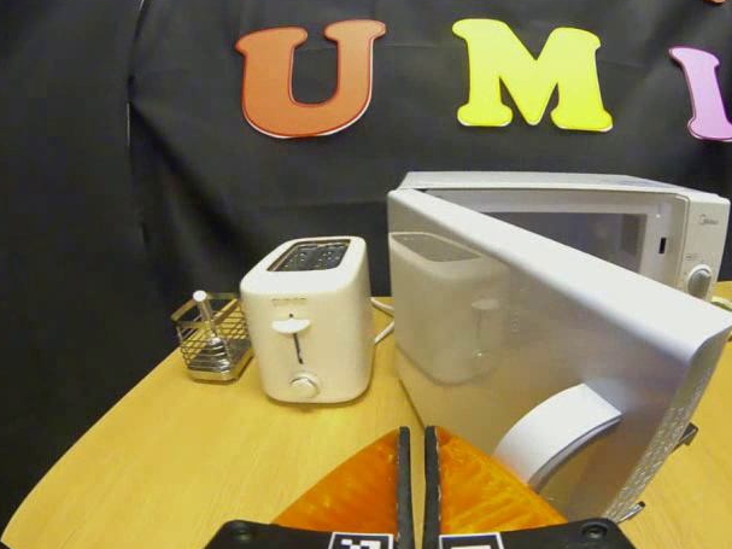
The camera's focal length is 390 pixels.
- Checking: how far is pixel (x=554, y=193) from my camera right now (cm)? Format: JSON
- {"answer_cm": 33.4}
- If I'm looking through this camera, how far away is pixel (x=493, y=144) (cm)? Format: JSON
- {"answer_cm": 67.9}
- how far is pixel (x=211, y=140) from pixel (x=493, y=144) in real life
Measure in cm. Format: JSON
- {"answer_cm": 55.9}
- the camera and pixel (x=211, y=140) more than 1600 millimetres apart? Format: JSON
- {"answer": false}
